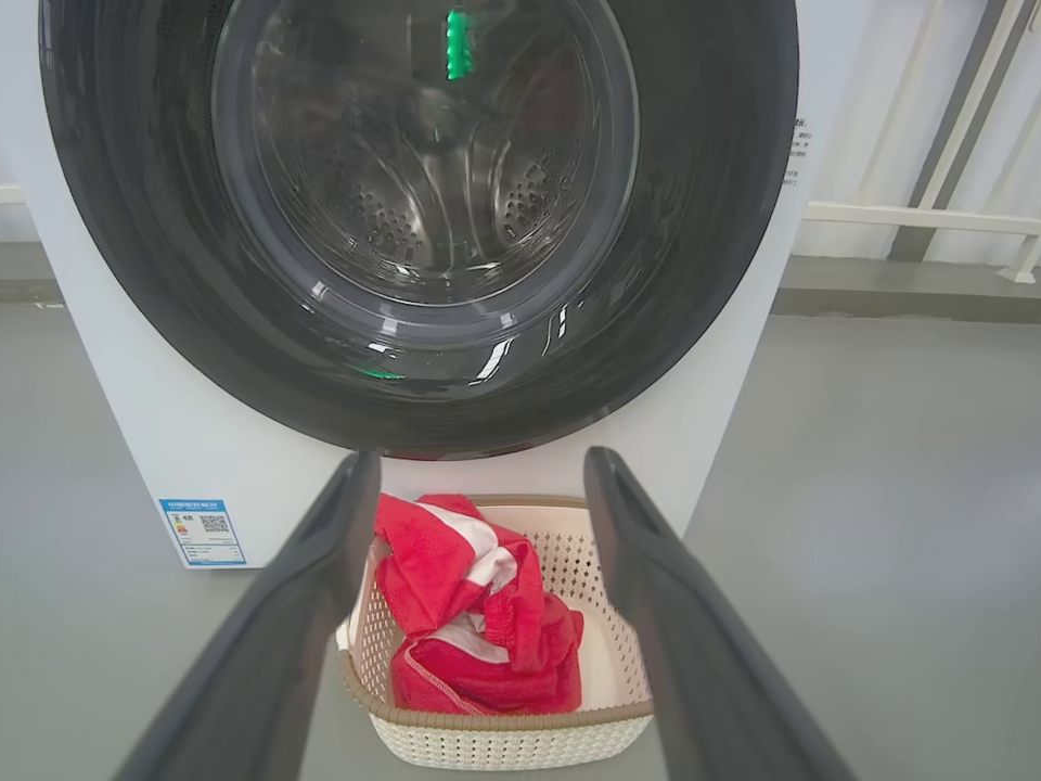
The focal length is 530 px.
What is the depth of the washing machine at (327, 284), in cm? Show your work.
True size ≈ 61.2 cm
Endpoints: (60, 284), (776, 284)
Size in pixels = 776 - 60 = 716 px
Distance = focal length × true size / size in pixels = 530 × 61.2 / 716 = 45.3 cm
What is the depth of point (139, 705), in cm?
53.2
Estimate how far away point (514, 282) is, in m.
0.473
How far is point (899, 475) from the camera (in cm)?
87.7
